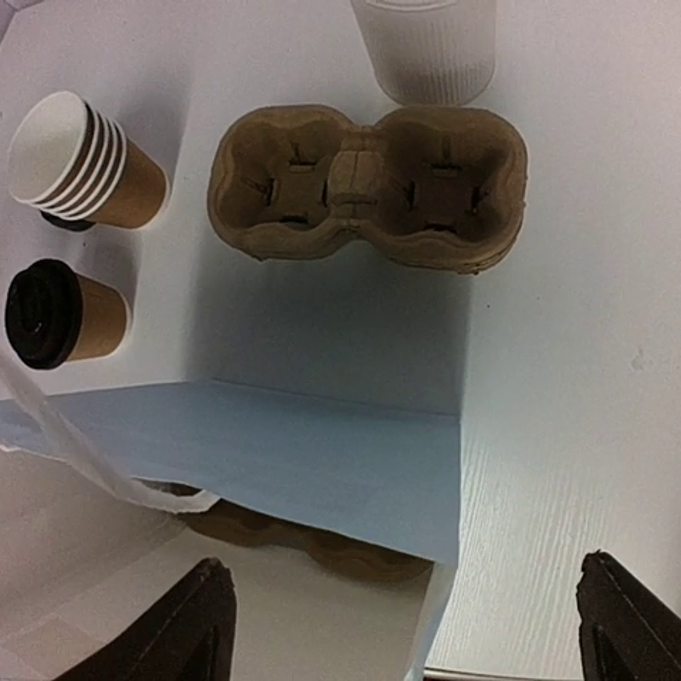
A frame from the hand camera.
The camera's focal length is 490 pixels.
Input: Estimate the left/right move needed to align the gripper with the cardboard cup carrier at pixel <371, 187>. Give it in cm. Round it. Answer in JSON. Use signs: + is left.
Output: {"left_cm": 2}
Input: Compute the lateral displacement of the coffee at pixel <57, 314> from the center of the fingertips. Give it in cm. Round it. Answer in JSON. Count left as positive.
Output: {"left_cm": 26}
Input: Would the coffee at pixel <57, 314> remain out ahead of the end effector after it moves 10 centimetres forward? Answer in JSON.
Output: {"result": true}
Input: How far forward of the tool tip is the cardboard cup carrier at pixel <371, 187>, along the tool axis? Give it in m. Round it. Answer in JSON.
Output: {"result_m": 0.25}
